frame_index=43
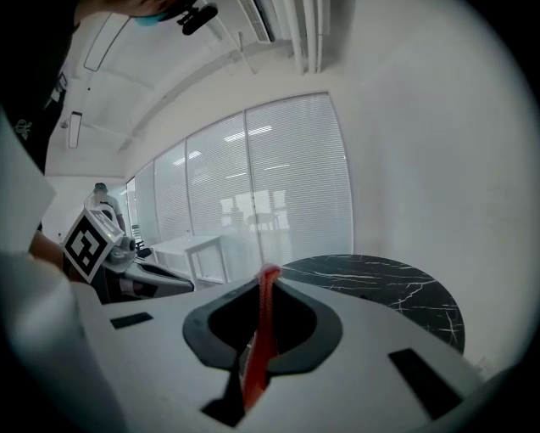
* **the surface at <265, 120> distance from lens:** 1.3 m
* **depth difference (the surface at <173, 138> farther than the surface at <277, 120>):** 0.5 m
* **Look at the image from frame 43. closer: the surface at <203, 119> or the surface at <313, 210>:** the surface at <313, 210>
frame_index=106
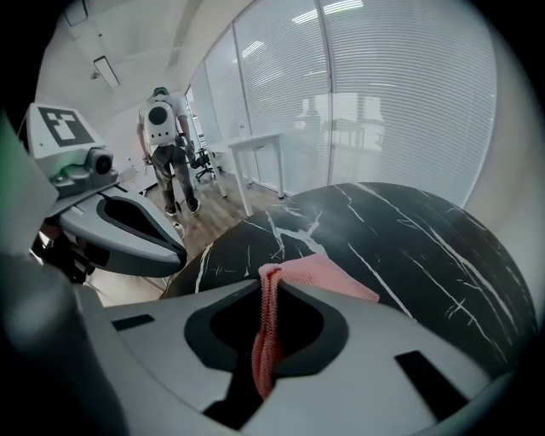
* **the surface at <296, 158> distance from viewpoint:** 1.2 m
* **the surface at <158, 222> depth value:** 0.1 m
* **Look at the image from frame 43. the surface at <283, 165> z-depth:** 1.4 m
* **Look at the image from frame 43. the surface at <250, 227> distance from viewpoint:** 1.5 m
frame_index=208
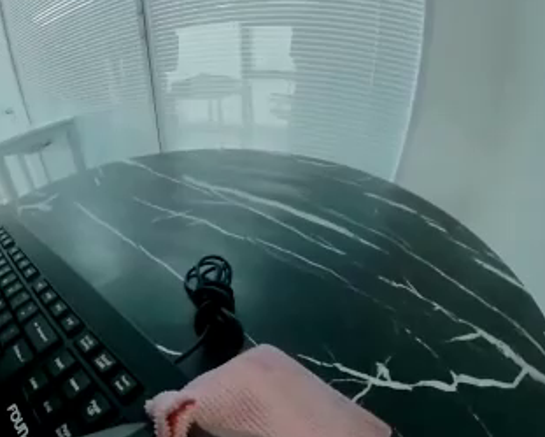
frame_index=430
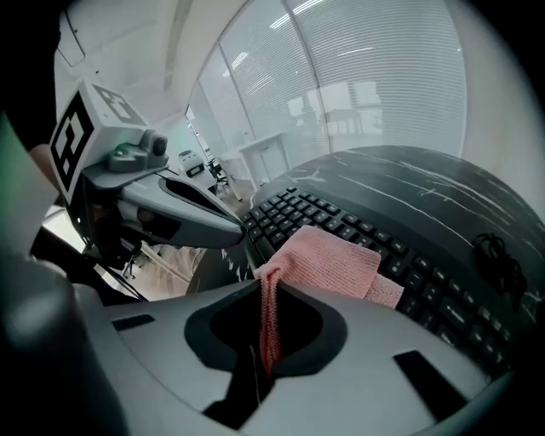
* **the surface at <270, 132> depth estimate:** 1.4 m
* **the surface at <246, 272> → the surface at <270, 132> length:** 1.7 m
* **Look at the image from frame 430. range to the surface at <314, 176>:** 0.3 m
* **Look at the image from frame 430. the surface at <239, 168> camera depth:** 2.6 m
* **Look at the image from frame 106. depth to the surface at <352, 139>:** 0.8 m
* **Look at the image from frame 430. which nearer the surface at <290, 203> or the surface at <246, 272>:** the surface at <246, 272>
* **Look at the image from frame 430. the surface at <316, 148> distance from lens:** 1.2 m
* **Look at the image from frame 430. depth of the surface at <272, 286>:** 0.1 m
